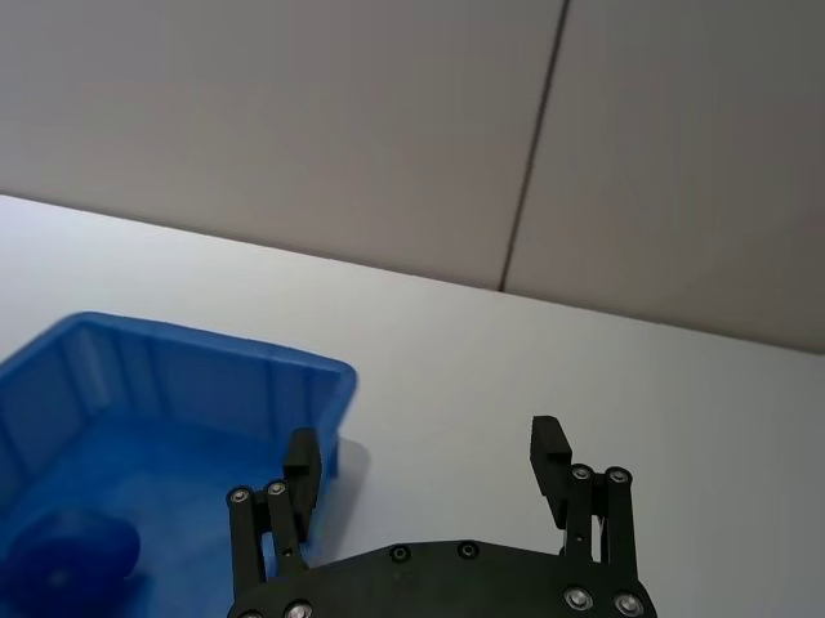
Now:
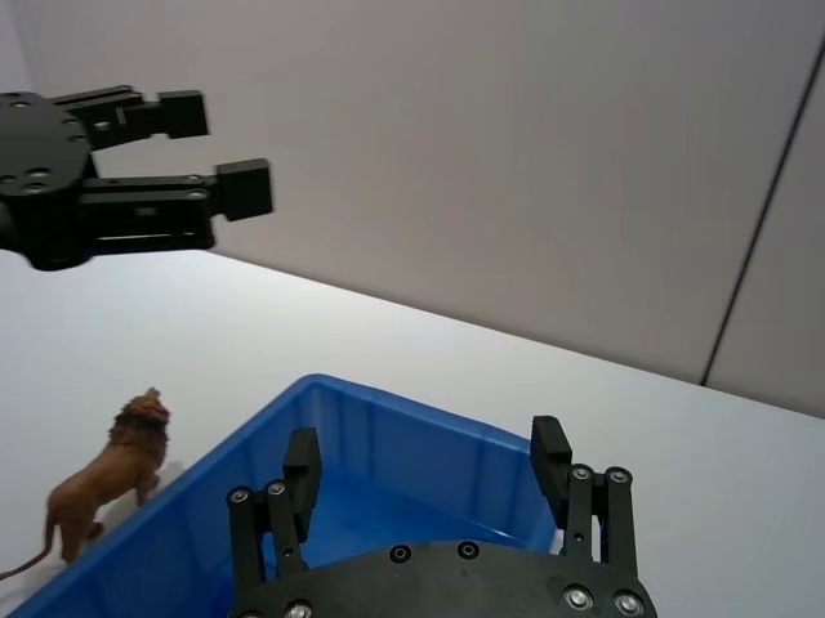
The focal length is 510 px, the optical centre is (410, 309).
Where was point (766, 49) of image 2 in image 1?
out of view
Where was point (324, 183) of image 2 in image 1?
[96, 96]
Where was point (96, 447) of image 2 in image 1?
out of view
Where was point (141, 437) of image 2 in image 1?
out of view
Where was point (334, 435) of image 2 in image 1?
[116, 376]
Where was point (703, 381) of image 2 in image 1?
[501, 287]
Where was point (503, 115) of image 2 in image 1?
[290, 19]
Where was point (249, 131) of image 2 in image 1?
out of view
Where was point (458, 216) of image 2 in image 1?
[257, 134]
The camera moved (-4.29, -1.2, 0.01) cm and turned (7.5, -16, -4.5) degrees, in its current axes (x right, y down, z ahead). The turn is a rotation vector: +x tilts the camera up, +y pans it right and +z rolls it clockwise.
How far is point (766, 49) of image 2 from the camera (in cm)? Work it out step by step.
Match in image 1: out of view, so can't triangulate
Depth by eye ≈ 35.8 cm
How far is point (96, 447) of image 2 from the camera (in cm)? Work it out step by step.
Match in image 1: out of view, so can't triangulate
Depth by eye ≈ 38.7 cm
